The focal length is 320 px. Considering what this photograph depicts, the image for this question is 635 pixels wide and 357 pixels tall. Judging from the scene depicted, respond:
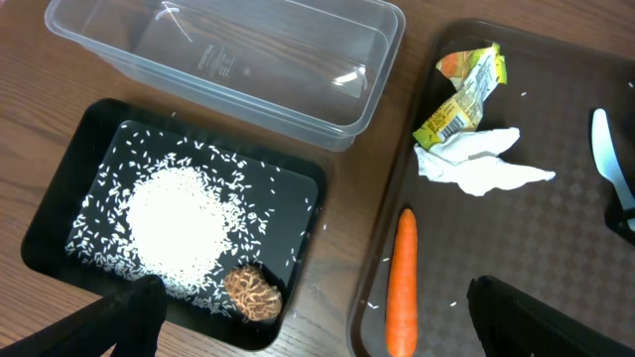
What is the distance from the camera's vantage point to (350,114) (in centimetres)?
36.6

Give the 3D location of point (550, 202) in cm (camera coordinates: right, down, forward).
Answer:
(24.6, 2.6, 34.2)

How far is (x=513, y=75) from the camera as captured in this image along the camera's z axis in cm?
37.1

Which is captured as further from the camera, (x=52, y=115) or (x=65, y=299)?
(x=52, y=115)

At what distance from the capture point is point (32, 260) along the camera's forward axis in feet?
1.068

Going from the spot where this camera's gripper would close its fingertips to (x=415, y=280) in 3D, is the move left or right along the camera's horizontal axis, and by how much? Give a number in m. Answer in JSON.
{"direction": "right", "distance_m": 0.095}

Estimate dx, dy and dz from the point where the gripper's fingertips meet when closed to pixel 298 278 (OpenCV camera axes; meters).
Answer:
(-0.022, 0.068, 0.237)

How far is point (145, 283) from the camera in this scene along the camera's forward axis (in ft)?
0.280

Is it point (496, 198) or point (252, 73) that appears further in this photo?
point (252, 73)

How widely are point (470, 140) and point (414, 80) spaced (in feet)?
0.337

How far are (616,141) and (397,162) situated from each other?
9.55 inches

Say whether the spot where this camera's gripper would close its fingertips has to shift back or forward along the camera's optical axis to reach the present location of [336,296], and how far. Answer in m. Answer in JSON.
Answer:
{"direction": "forward", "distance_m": 0.238}

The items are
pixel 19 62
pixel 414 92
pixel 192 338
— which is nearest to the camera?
pixel 192 338

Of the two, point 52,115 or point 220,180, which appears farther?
point 52,115

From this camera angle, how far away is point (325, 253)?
34.2 cm

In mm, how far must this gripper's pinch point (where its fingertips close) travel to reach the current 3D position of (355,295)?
253

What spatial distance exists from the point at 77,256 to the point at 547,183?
51.5cm

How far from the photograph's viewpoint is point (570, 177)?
346 mm

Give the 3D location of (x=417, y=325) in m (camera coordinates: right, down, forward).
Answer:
(0.092, 0.140, 0.305)

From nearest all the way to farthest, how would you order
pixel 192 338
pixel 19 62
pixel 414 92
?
pixel 192 338 → pixel 414 92 → pixel 19 62

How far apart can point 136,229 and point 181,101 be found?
0.155 metres

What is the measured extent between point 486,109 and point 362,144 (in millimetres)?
147

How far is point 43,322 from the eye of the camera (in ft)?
1.099

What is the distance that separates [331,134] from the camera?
0.935 ft

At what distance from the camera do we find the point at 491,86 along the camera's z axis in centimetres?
35.5

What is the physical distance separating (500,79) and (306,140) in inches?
8.83

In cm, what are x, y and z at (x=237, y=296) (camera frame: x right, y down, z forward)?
(-8.0, 11.4, 31.2)
